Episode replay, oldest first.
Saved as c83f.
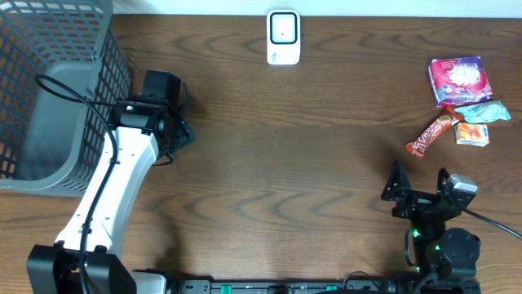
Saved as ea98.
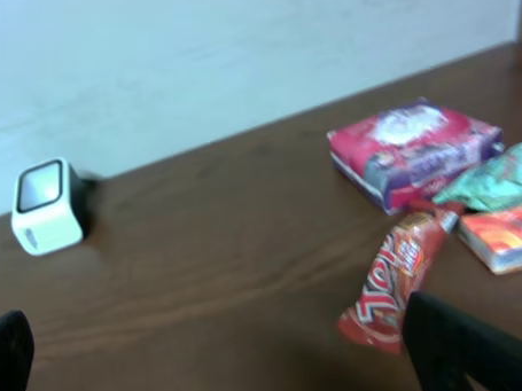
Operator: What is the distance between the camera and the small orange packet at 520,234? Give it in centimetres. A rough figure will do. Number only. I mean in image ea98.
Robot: 29
